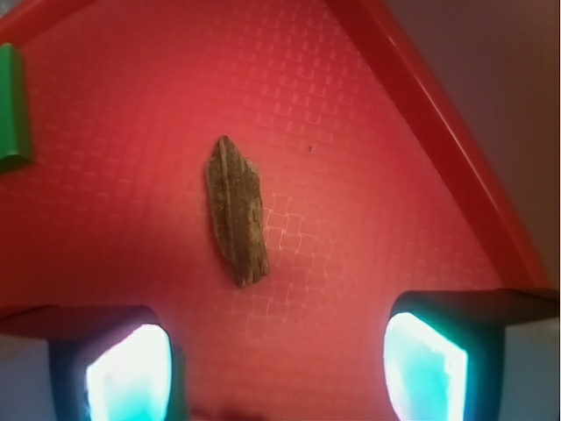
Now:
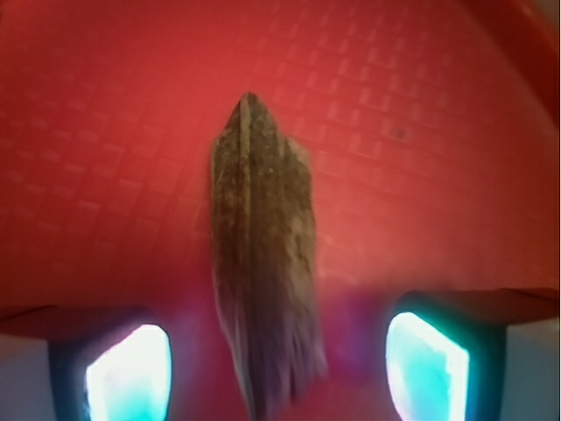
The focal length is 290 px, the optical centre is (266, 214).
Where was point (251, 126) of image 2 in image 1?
[226, 157]
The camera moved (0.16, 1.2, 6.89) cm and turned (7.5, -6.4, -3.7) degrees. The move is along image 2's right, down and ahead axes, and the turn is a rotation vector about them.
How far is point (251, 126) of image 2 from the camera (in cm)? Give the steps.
Same point in image 1: (226, 157)
Lens distortion: small
With the camera's turn undone = (226, 157) rotated by (-7.5, 6.4, 3.7) degrees = (262, 195)
Disparity in y = 195 - 126 = 69 px
Pixels from centre = 195 - 214 = -19 px
Depth = (focal length * move down - pixels from centre * move ahead) / disparity = (290 * 1.2 - (-19) * 6.89) / 69 = (348 - (-130.91)) / 69 = 478.91 / 69 = 6.9 cm
